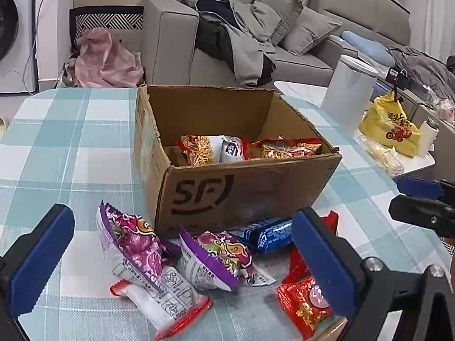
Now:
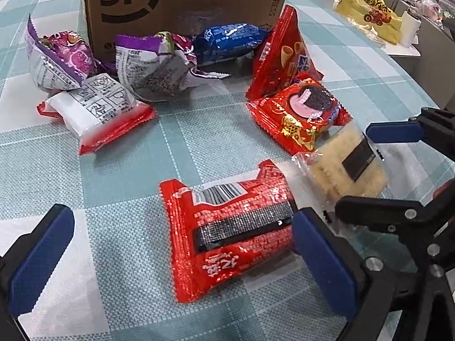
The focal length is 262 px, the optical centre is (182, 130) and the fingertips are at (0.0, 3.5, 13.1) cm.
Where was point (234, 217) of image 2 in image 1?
out of view
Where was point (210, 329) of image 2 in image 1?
out of view
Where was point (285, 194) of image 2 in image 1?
out of view
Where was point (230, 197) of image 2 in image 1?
out of view
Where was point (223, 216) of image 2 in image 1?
out of view
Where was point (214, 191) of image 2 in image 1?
out of view
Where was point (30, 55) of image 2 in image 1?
[107, 248]
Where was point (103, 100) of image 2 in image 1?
[175, 299]
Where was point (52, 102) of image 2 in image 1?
[128, 292]
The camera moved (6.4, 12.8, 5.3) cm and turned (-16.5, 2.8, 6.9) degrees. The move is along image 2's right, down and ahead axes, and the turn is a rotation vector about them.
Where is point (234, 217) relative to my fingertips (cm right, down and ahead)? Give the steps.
Same point in image 1: out of view, so can't triangulate
Depth by eye ≈ 15.1 cm
Right of the camera ≈ 3.2 cm
Down from the camera ≈ 5.3 cm
Offset = (right, down, depth) - fingertips = (3.2, 5.3, 15.1) - (0.0, 3.5, 13.1) = (3.2, 1.8, 2.0) cm
Would the fingertips close on that exact spot? no
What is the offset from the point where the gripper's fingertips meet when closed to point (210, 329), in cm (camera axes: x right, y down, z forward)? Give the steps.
Same point in image 1: out of view, so can't triangulate
Depth by eye ≈ 13.1 cm
Right of the camera ≈ 1.8 cm
Down from the camera ≈ 12.7 cm
Offset = (right, down, depth) - fingertips = (1.8, 12.7, 13.1) - (0.0, 3.5, 13.1) = (1.8, 9.2, 0.0) cm
Would the fingertips close on that exact spot? no
